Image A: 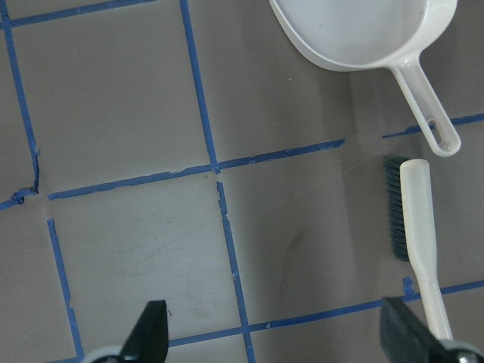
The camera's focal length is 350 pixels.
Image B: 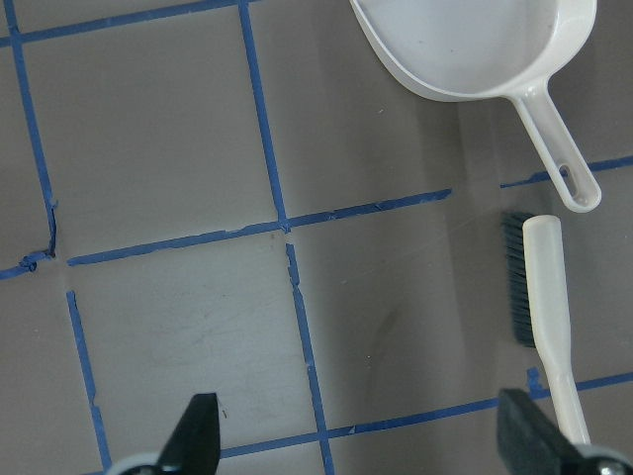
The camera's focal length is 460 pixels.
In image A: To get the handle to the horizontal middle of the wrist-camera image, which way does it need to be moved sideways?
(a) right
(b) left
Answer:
(b)
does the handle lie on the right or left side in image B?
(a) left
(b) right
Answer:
(b)
